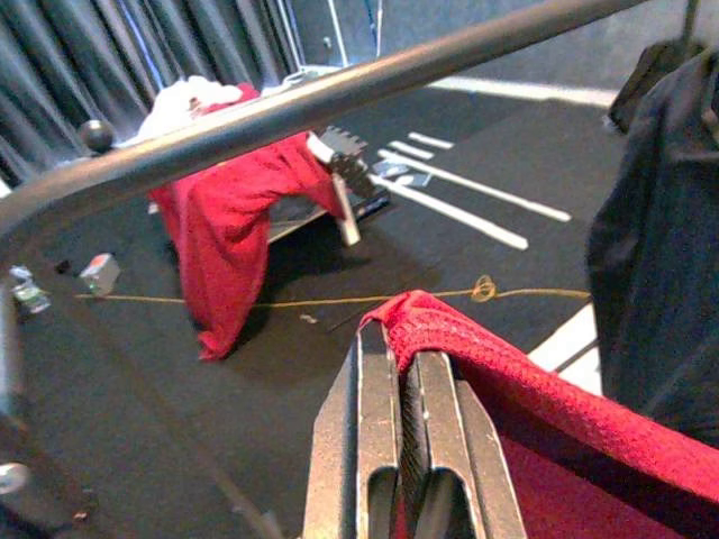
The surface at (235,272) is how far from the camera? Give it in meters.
~1.25 metres
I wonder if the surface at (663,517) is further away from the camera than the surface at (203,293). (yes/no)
No
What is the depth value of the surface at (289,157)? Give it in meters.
~1.28 metres
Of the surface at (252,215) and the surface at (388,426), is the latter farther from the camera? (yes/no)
No
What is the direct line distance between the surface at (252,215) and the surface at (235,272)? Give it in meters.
~0.17 metres
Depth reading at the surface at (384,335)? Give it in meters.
~0.09 metres
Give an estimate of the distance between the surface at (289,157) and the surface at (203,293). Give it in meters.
~0.45 metres
